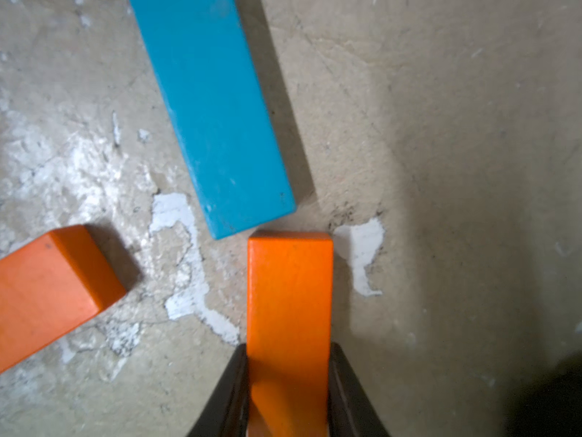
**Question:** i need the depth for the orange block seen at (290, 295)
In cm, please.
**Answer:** 8.2

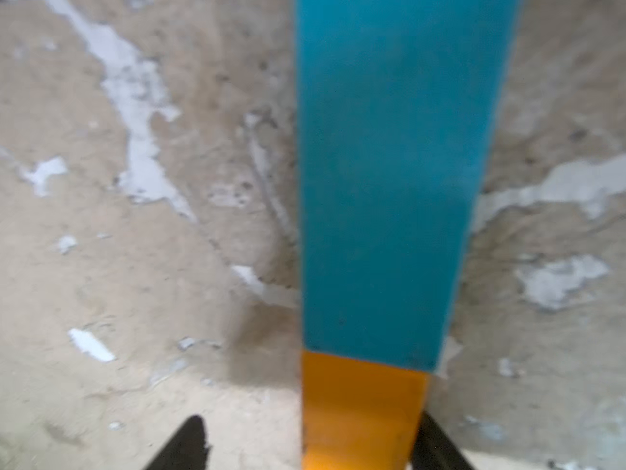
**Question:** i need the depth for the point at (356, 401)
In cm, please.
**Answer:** 7.5

